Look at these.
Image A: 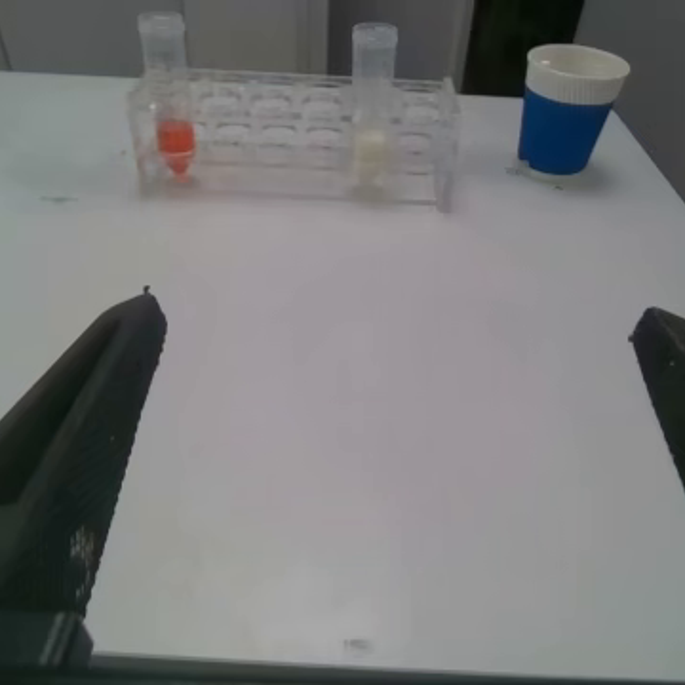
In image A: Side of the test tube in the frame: left.
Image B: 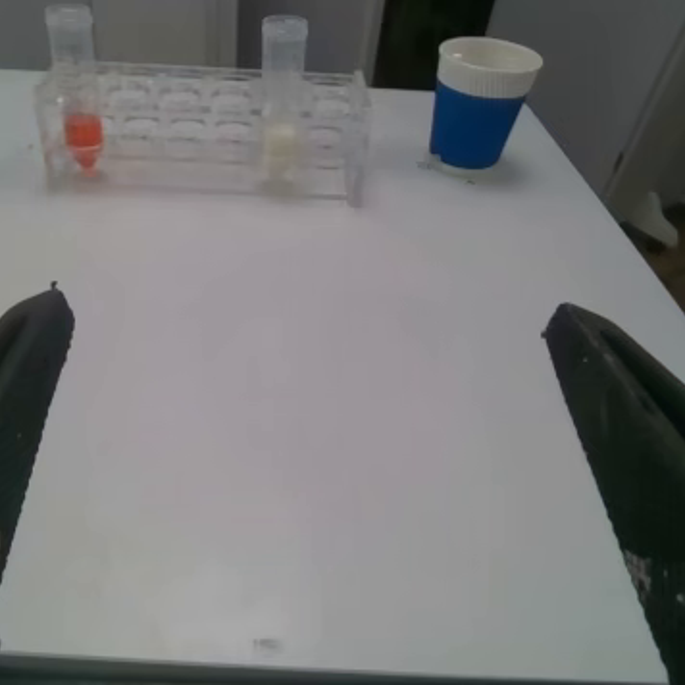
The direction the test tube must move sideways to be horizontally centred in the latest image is right.
